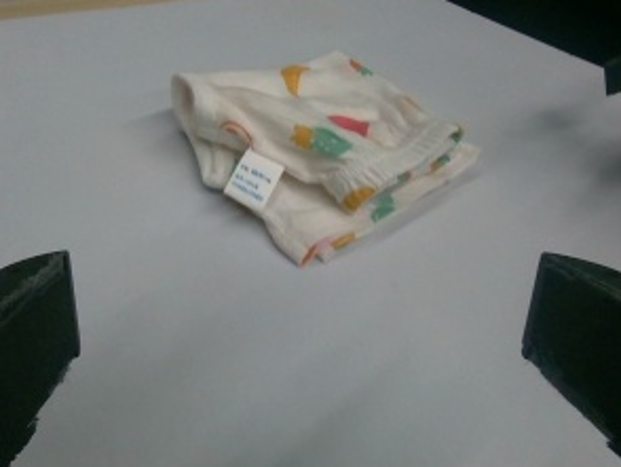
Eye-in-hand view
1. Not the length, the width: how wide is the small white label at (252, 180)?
20 millimetres
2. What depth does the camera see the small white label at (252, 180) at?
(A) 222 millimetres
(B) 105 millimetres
A
